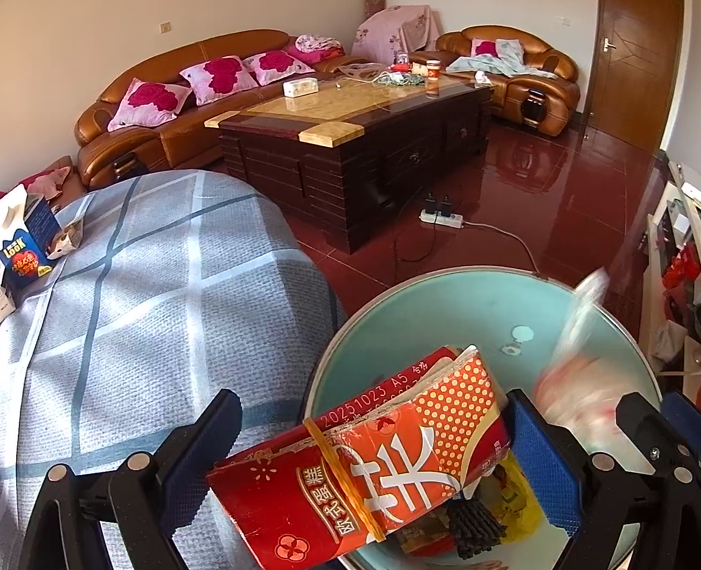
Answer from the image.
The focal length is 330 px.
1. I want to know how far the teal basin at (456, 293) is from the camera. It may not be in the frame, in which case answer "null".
The distance from the camera to the teal basin at (456, 293) is 8.9 inches.
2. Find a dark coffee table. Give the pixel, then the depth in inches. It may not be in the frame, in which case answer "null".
(359, 131), 35.6 inches
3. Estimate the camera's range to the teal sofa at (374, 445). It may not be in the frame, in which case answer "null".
null
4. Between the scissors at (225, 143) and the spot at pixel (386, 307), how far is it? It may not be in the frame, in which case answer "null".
null
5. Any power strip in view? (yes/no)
Yes.
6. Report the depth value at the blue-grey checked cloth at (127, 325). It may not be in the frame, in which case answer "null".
From the lens, the blue-grey checked cloth at (127, 325) is about 7.7 inches away.
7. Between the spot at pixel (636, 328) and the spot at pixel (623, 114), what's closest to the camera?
In the comparison between the spot at pixel (636, 328) and the spot at pixel (623, 114), the closer to the camera is the spot at pixel (636, 328).
